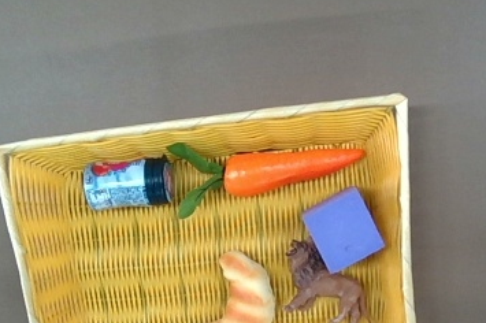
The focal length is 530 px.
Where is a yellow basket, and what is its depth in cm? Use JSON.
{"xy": [117, 281], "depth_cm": 58.1}
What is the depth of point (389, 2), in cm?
52.5
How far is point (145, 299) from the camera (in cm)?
58.5
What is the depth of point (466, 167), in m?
0.552
